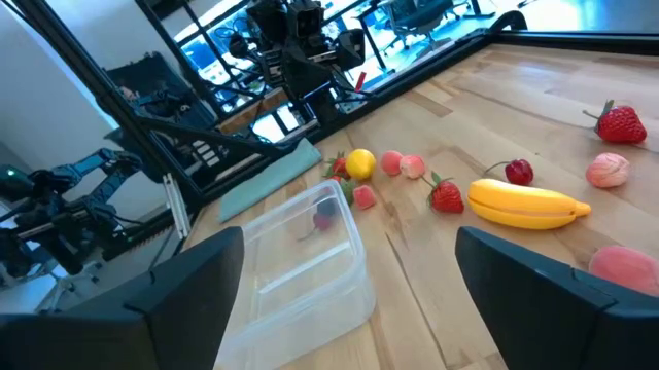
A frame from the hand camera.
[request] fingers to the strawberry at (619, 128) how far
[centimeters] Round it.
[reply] about 31 centimetres
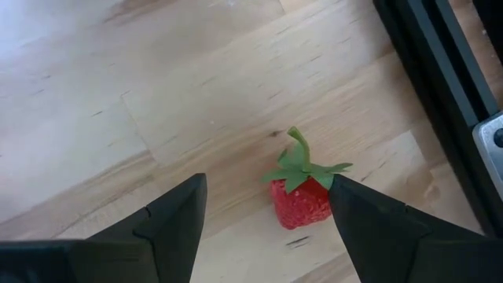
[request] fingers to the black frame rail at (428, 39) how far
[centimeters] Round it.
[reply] about 10 centimetres
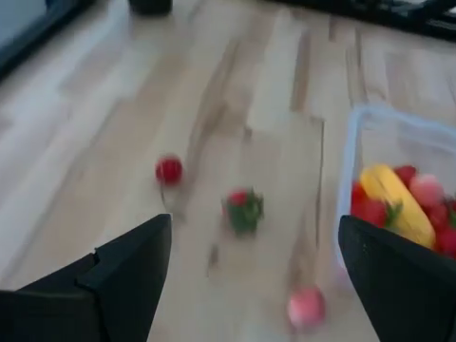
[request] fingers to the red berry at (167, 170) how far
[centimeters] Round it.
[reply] about 17 centimetres
